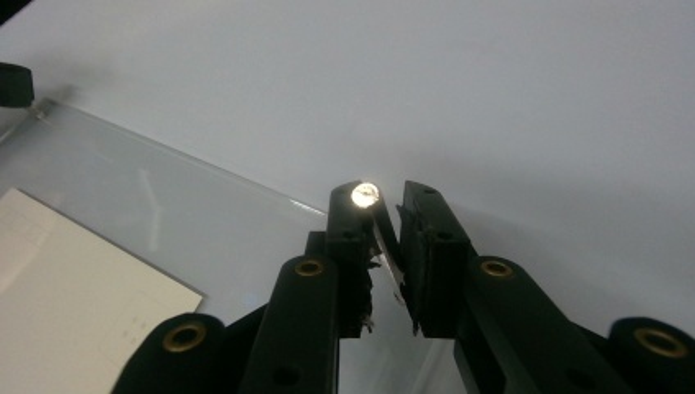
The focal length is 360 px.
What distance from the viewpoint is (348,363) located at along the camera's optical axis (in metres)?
0.119

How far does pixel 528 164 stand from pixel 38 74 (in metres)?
0.408

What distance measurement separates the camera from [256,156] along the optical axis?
183mm

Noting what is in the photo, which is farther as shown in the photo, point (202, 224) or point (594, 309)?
point (202, 224)

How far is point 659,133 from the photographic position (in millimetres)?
129

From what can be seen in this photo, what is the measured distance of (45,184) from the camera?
22.8 cm

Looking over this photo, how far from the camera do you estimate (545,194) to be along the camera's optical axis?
0.425 feet

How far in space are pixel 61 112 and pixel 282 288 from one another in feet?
0.989

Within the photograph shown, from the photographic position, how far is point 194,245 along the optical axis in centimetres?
16.5

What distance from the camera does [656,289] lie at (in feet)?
0.345

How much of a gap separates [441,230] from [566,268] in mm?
65

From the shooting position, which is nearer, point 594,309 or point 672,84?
point 594,309

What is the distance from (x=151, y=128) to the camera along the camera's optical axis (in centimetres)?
22.4

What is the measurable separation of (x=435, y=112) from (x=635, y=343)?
12.5 centimetres

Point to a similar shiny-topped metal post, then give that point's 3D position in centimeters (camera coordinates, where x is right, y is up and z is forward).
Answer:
(366,196), at (0.5, 0.0, 10.1)

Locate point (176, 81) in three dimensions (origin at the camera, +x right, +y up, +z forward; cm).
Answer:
(-11.8, 7.9, 24.5)

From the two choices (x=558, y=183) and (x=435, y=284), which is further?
(x=558, y=183)

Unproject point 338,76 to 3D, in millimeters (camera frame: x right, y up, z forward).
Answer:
(-5, 66, 197)
